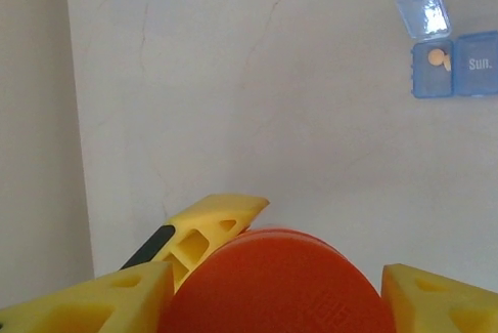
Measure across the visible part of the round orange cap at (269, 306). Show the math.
True span ≈ 4.6 cm
Edges: (169, 306), (386, 306)
Span in pixels = 386 - 169 = 217 px
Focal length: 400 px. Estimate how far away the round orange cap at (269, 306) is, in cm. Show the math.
Depth = focal length · true span / span in pixels = 400 · 4.6 / 217 = 8.5 cm
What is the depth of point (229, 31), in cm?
41.7
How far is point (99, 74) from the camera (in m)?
0.578
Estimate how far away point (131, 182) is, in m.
0.535
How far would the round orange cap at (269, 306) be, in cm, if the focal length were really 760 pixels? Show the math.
Depth = focal length · true span / span in pixels = 760 · 4.6 / 217 = 16.1 cm
